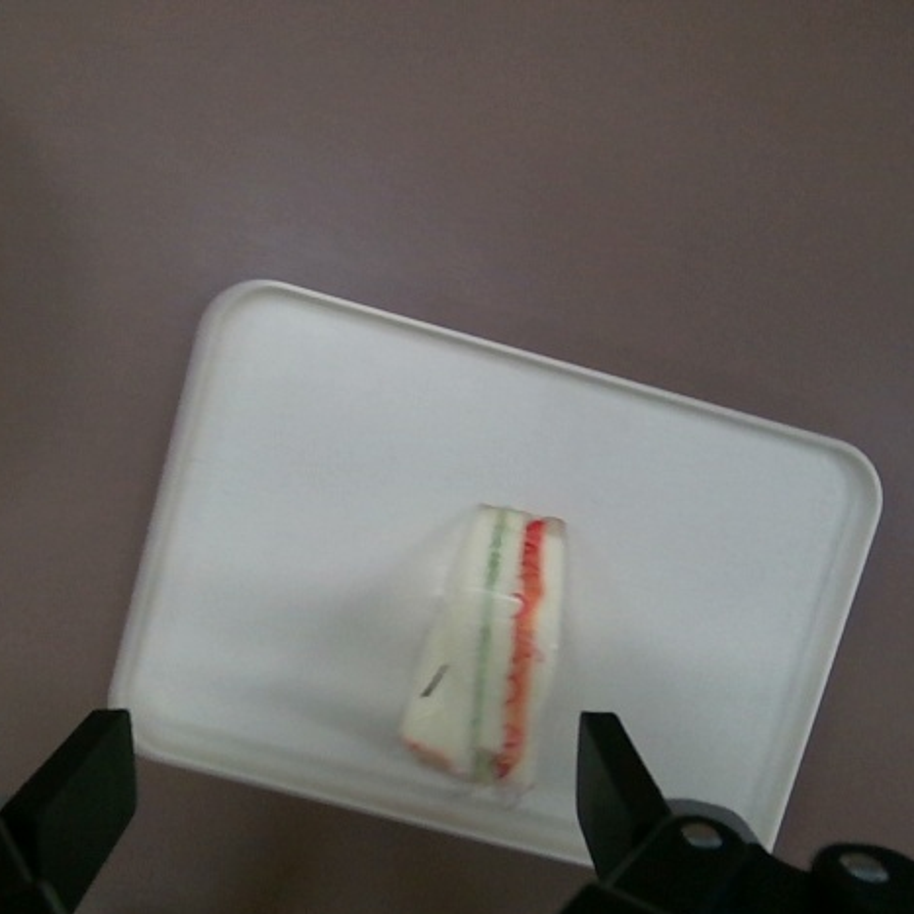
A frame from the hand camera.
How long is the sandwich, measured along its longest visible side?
It's about 14.1 cm long.

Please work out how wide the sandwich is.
Best guess: 6.8 cm.

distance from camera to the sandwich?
Looks like 37.6 cm.

